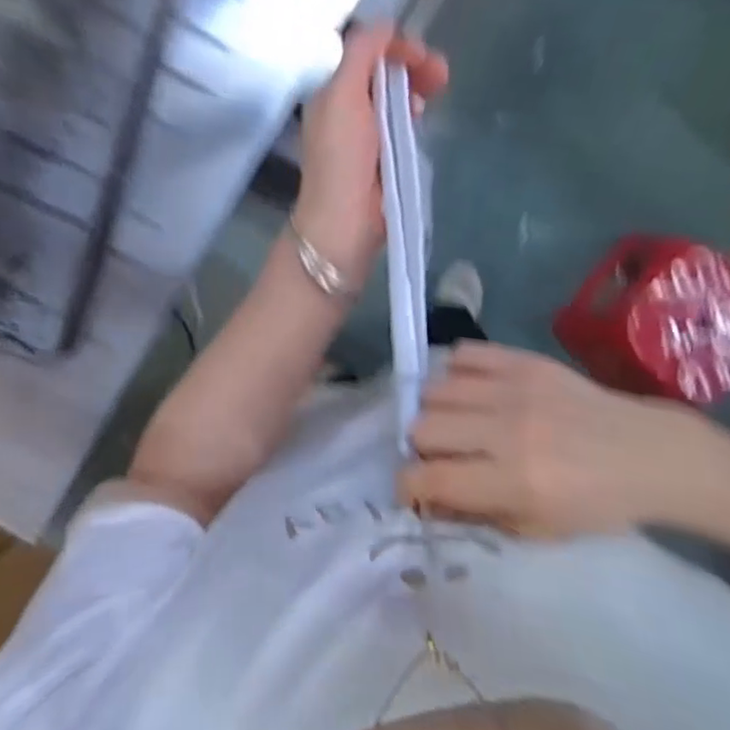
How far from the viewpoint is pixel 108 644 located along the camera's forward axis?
0.828ft

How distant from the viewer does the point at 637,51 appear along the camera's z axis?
46.60 inches

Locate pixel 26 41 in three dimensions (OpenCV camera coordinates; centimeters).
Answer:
(-20.4, -19.5, 36.7)

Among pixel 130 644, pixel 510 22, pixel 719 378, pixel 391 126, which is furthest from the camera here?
pixel 510 22

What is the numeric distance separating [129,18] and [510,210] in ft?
3.741

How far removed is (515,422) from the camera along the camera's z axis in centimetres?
26.1

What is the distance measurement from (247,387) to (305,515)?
0.289 feet

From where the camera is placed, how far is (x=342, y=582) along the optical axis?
269 mm

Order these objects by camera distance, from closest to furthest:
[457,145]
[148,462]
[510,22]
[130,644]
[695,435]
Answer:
1. [130,644]
2. [695,435]
3. [148,462]
4. [510,22]
5. [457,145]

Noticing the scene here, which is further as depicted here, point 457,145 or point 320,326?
point 457,145

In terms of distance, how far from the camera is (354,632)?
0.241 metres

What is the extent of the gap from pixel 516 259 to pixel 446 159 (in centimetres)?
29.2

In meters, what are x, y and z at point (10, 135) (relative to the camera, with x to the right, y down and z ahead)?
(-0.218, -0.141, 0.375)

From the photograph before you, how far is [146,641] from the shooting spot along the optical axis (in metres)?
0.250

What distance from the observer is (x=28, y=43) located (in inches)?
14.47

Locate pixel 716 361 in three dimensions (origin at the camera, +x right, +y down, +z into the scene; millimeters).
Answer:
(640, -7, 1107)

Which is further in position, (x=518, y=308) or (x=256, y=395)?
(x=518, y=308)

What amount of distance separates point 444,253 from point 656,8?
64.7 cm

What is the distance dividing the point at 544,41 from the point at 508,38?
7.6cm

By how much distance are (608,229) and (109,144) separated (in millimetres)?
1133

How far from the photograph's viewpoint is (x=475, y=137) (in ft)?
4.612

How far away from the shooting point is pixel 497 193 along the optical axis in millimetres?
1413

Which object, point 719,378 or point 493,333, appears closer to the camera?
point 719,378
